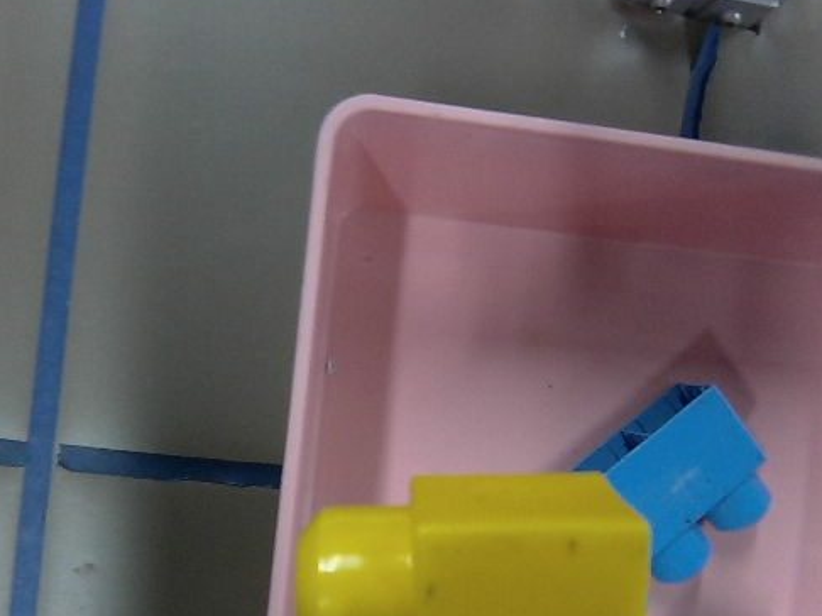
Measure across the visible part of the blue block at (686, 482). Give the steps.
True span ≈ 5.5 cm
Opposite edges: (637, 417), (722, 529)
Span in pixels = √((722 − 637)² + (529 − 417)²) = 141 px
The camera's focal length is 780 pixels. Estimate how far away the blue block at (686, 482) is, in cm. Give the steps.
Distance = focal length × true span / span in pixels = 780 × 5.5 / 141 = 30.4 cm
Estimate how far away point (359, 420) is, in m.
0.316
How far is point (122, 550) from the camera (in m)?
0.310
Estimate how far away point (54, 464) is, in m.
0.306
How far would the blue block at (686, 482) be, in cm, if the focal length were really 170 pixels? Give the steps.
Distance = focal length × true span / span in pixels = 170 × 5.5 / 141 = 6.6 cm
